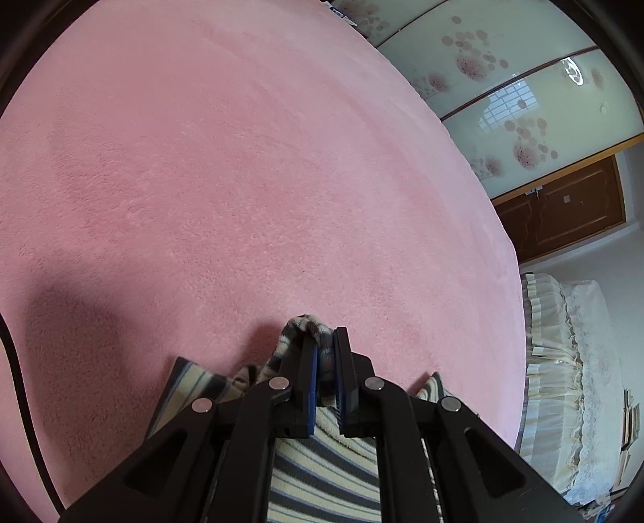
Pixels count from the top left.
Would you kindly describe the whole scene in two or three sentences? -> A dark gripper reaches over a plush pink cover and pinches a piece of striped fabric. Behind it are glossy pale panels with a floral pattern, a brown wooden door and something draped in white, ruffled fabric. The view is curved and tilted, as if through a wide-angle lens.
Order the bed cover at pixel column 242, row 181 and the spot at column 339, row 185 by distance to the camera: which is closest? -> Depth-wise, of the bed cover at pixel column 242, row 181 and the spot at column 339, row 185, the nearer is the bed cover at pixel column 242, row 181.
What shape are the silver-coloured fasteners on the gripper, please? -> They are round.
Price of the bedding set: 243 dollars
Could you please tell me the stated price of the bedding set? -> The bedding set is priced at 243 dollars.
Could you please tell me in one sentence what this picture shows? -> A black gripper is holding part of a striped cloth over a soft pink surface, with a room visible in the background.
